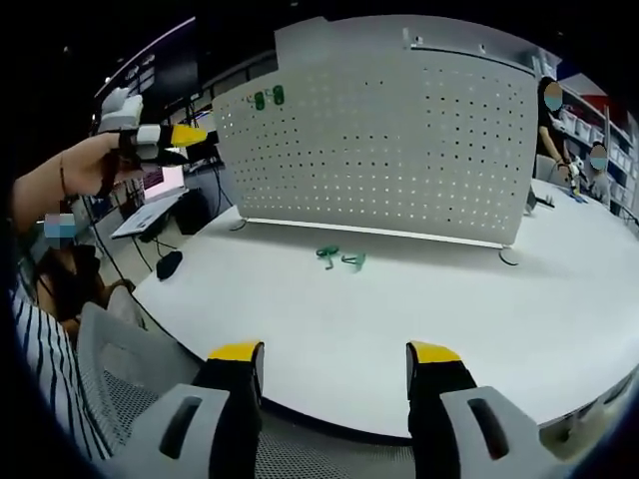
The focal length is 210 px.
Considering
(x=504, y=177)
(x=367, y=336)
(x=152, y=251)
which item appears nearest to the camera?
(x=367, y=336)

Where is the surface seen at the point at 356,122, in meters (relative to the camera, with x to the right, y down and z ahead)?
(0.045, -0.222, 0.334)

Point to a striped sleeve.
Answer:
[41,370]

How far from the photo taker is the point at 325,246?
1.422ft

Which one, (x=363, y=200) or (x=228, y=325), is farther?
(x=363, y=200)

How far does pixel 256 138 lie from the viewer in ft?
1.384

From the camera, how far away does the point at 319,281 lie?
0.353m

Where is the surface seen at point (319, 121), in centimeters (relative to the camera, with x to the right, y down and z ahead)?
(-2.3, -23.8, 35.5)

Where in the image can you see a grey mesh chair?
(126, 370)

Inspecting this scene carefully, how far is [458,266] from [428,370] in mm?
323

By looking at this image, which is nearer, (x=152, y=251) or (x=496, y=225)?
(x=496, y=225)

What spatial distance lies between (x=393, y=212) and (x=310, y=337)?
11.36 inches

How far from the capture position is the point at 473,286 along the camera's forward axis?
0.290 m

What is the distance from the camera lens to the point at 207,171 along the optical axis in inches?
83.29

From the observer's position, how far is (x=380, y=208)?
41.9 centimetres

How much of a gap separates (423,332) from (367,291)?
11.0 centimetres

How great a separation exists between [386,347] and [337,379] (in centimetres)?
7.3

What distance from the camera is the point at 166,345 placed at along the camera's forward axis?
254 millimetres

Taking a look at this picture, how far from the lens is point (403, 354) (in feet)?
0.737
